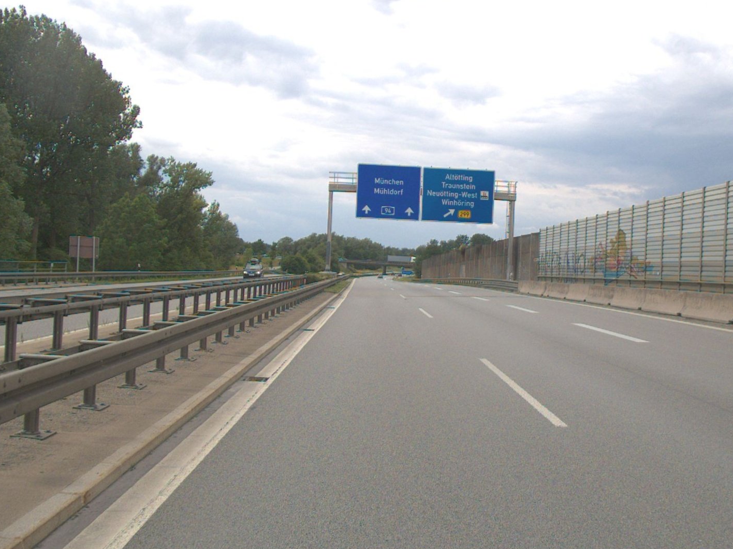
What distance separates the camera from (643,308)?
30662mm

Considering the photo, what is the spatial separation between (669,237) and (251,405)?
26.7 m

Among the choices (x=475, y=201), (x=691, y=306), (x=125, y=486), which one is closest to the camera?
(x=125, y=486)

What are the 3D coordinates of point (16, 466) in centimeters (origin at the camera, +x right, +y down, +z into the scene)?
(-241, 126, 589)

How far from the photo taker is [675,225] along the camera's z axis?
31.9m

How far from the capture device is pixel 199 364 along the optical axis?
11858mm

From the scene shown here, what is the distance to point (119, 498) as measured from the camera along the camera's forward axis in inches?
219

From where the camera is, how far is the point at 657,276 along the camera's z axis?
3384cm

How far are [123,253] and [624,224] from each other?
1960 inches

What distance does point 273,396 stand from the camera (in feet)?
33.0

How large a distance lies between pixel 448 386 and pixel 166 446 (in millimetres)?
4772

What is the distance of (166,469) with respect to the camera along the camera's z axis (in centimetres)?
645

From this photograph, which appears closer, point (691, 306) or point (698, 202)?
point (691, 306)

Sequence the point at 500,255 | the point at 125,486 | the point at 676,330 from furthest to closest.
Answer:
the point at 500,255, the point at 676,330, the point at 125,486

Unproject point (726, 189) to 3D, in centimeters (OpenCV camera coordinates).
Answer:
(1202, -270, 2743)

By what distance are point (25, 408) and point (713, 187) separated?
27297mm

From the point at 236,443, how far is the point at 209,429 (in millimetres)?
794

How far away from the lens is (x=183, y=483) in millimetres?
6025

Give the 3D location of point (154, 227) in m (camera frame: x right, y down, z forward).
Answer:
(-19.67, -4.13, 78.23)

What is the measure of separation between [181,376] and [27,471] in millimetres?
4821

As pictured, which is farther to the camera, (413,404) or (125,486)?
(413,404)

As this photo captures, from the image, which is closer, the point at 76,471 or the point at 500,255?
the point at 76,471

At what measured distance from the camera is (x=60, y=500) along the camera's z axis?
5.26 meters
